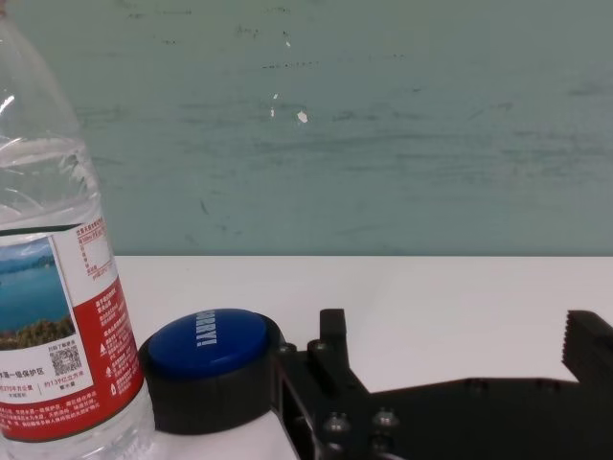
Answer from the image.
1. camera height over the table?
Around 0.186 meters.
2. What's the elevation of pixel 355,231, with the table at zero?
Around 0.022 meters.
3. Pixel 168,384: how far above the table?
Around 0.030 meters.
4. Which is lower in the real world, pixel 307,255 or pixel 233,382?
Pixel 307,255.
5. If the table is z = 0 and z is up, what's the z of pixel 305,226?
Around 0.027 meters.
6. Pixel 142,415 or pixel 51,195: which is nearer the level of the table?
Pixel 142,415.
